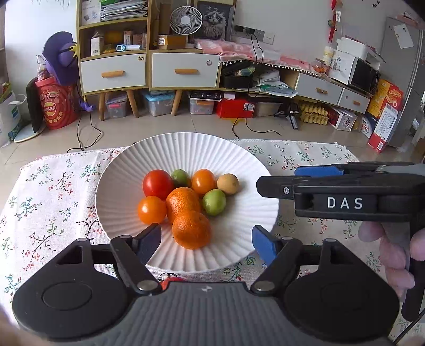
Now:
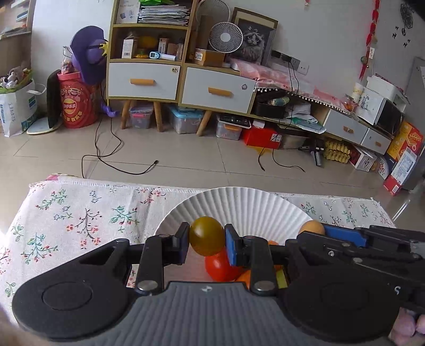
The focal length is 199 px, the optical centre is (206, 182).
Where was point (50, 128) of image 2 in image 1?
[35, 132]
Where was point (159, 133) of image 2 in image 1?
[136, 119]
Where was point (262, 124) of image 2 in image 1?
[233, 95]
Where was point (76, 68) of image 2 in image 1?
[51, 72]
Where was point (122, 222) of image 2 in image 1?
[88, 175]
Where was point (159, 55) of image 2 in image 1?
[125, 47]
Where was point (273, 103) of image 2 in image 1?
[239, 74]
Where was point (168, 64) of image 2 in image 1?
[134, 53]
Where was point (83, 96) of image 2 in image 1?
[61, 97]
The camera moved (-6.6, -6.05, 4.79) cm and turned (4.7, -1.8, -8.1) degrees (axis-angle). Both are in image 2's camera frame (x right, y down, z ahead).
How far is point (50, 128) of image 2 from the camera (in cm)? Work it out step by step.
In image 1: (35, 132)
Lens distortion: too large to triangulate
Depth ≈ 86.1 cm
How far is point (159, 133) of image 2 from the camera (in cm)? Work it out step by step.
In image 1: (136, 119)
Lens distortion: too large to triangulate
Depth ≈ 103.9 cm
